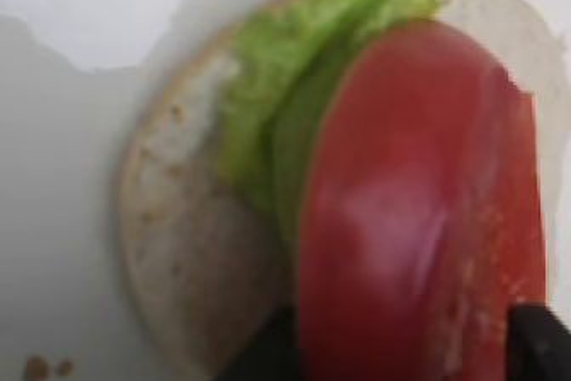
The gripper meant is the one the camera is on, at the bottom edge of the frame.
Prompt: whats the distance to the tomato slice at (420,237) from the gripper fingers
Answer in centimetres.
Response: 3.6 cm

